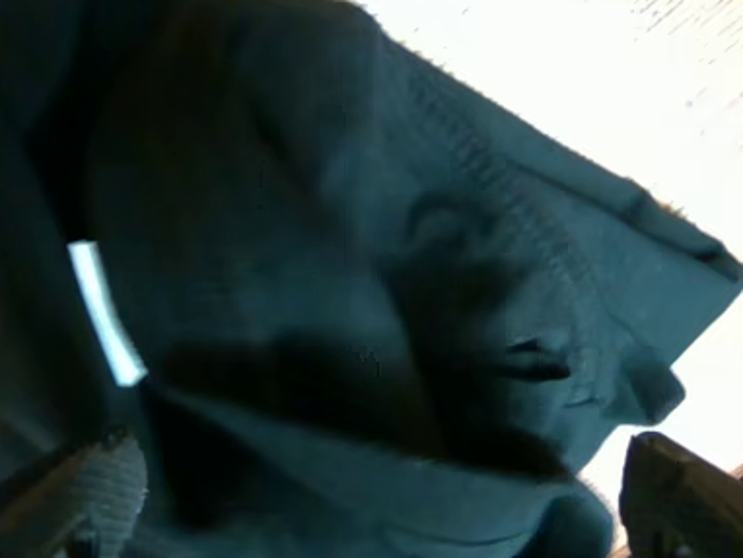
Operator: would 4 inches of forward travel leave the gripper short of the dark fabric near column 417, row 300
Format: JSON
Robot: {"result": false}
